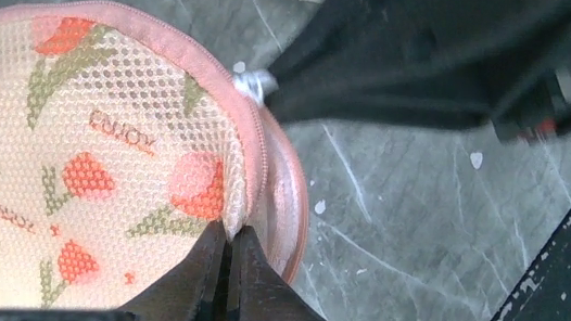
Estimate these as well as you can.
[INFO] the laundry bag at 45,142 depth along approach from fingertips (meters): 0.026
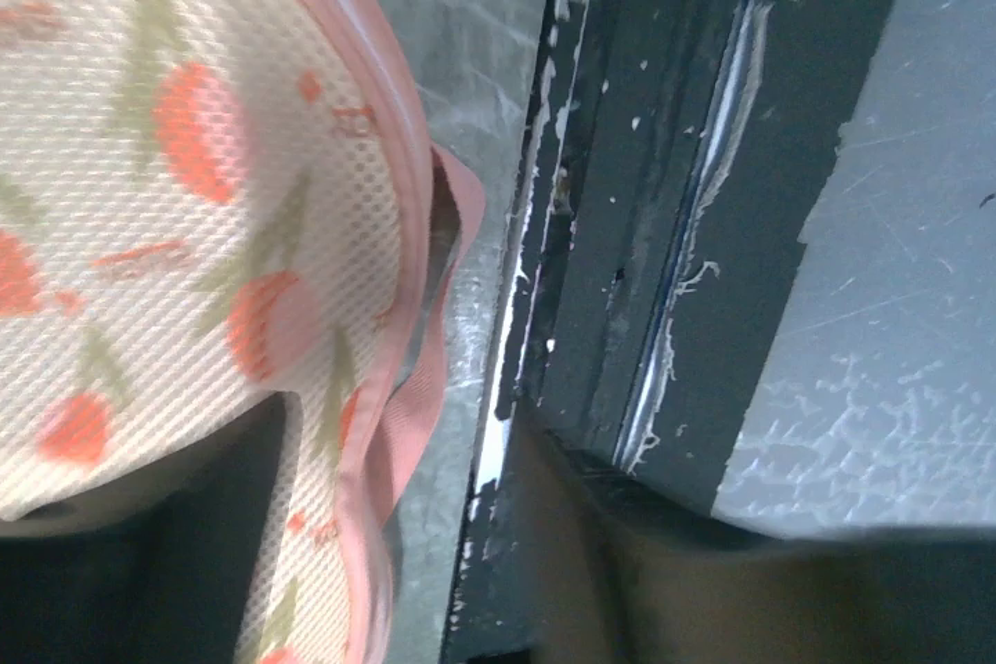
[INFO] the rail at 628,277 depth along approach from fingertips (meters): 0.068
